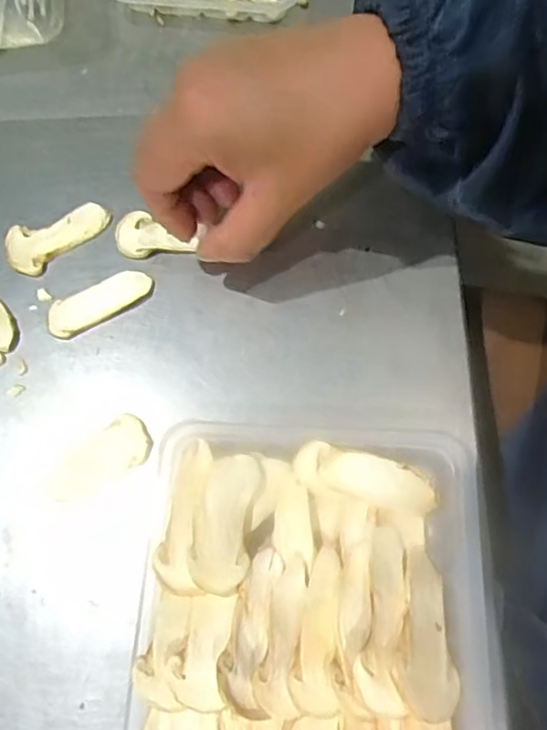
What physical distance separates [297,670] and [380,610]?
1.62 inches

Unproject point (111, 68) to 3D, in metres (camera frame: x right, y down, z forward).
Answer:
(-0.111, -0.203, 0.401)

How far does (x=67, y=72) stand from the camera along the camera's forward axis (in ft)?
1.335

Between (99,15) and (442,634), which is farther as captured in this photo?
(99,15)

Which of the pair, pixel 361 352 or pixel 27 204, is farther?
pixel 27 204

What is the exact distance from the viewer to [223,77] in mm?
242

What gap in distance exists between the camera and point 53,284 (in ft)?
1.101

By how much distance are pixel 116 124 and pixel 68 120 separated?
33mm

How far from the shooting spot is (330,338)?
32.1 centimetres

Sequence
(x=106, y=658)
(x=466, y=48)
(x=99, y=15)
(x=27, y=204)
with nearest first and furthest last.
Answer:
1. (x=466, y=48)
2. (x=106, y=658)
3. (x=27, y=204)
4. (x=99, y=15)

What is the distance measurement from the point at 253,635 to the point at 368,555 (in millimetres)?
60

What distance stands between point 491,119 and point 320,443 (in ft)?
0.528

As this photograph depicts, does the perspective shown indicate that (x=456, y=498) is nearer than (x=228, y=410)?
Yes

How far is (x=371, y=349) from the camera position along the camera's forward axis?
1.045 feet

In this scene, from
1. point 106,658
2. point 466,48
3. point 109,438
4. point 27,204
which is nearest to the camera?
point 466,48

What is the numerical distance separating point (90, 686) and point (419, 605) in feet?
0.500

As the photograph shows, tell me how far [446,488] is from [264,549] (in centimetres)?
9.0

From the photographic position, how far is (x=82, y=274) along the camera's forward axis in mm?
337

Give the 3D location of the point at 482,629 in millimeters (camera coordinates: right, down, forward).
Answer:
(95, 120, 262)

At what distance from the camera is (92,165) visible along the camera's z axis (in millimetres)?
366

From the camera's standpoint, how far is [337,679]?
0.752 feet

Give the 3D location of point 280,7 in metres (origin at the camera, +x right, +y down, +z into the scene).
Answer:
(0.005, -0.242, 0.396)

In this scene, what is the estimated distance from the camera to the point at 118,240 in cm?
34.2
